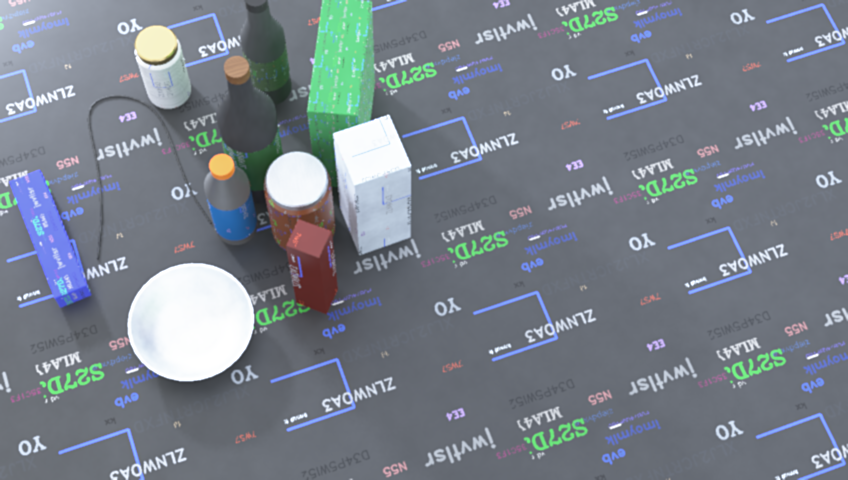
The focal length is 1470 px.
Q: What's the depth of the box @ (341, 76) in this frame?
A: approx. 1.87 m
Q: Along the viewing direction, how far away is the spot at (562, 460)?
A: approx. 1.88 m
Q: What's the range from the camera to the jar @ (162, 66)?
A: approx. 1.98 m
Q: What distance is the spot at (49, 263) from the camera at?
A: approx. 1.95 m
Q: is the camera less than 4.5 m away from the spot at (481, 164)
Reply YES or NO.
A: YES
Q: Estimate the distance from the camera to the spot at (217, 187).
A: approx. 1.87 m
Q: Give me the range from the camera to the spot at (278, 65).
A: approx. 2.00 m
Q: Where along the depth axis is the spot at (205, 182), counting from the camera?
A: approx. 1.89 m
